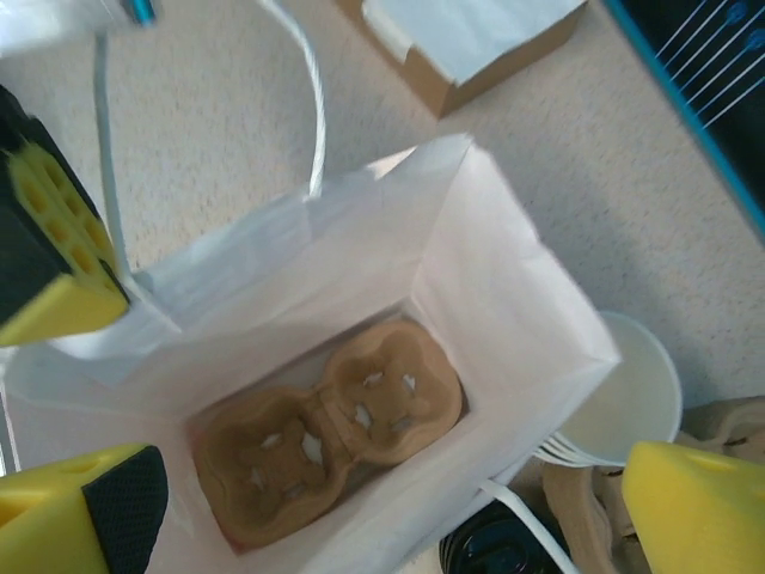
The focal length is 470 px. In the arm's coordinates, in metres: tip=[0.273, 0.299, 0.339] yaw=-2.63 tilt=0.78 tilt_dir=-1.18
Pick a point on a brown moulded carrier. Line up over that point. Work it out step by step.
Brown moulded carrier: at (329, 437)
Going straight down, the gripper lands at: (348, 448)
Error right in the picture: about -0.015 m
Error up in the picture: about 0.008 m
Picture right, in the arm's axes = (cos(yaw), sin(yaw)) = (cos(-2.63), sin(-2.63)) = (-0.872, -0.490)
Picture up, in the arm's axes = (-sin(yaw), cos(yaw)) = (0.490, -0.872)
Move = error right * picture right + error up * picture up = -0.015 * (-0.872, -0.490) + 0.008 * (0.490, -0.872) = (0.017, 0.000) m
Target = tip + move = (0.273, 0.299) + (0.017, 0.000) = (0.290, 0.299) m
Distance to move = sqrt(0.017^2 + 0.000^2) = 0.017 m
Lined up before the move (within 0.02 m)? 0.017 < 0.02, so yes
